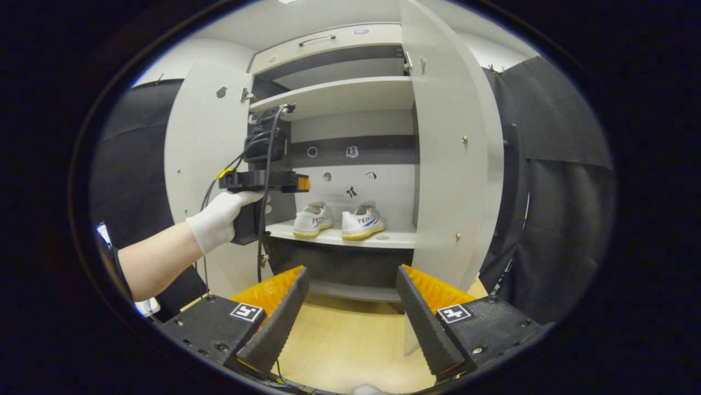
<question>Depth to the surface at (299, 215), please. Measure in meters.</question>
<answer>I'd say 0.431 m.</answer>
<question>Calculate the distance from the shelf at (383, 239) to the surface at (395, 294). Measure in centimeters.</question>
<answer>I'd say 21.2 cm.</answer>
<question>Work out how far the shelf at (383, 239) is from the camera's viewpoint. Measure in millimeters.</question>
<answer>The camera is 435 mm from the shelf at (383, 239).</answer>
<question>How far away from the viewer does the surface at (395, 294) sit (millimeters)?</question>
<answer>Maybe 446 mm.</answer>
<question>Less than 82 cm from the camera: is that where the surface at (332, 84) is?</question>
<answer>yes</answer>
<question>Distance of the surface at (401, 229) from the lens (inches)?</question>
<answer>21.7 in, roughly.</answer>
